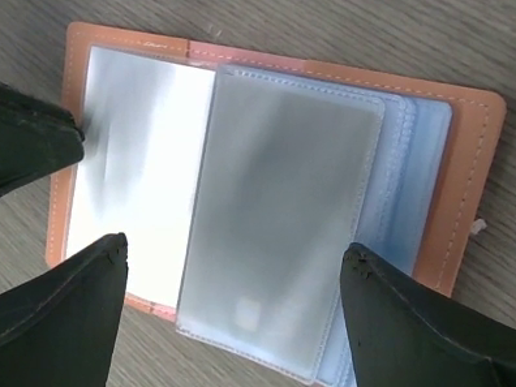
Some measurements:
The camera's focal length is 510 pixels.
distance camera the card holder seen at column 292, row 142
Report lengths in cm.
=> Looks like 15.8 cm.
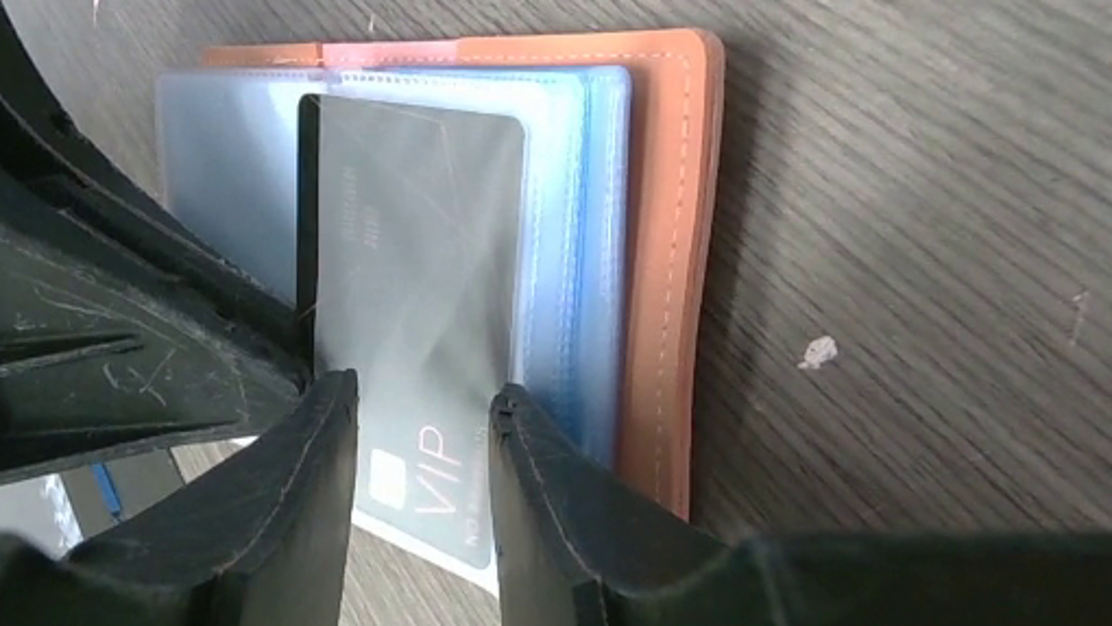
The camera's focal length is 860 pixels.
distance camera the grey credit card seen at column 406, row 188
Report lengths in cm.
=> Looks like 15.5 cm.
